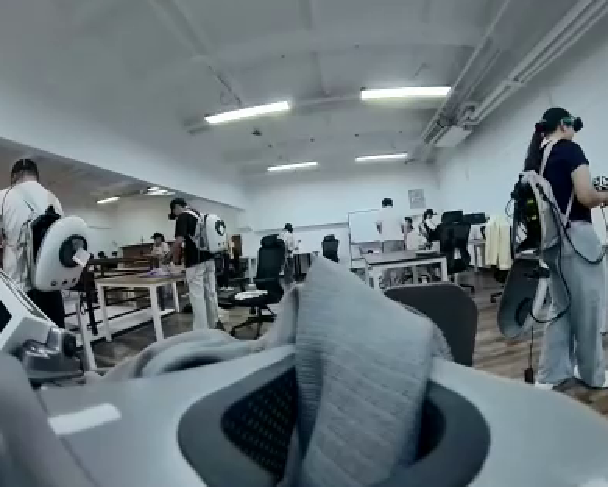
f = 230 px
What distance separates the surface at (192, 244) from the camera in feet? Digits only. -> 8.0
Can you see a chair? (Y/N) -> Y.
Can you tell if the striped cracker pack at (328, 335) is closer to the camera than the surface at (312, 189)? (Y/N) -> No striped cracker pack in view.
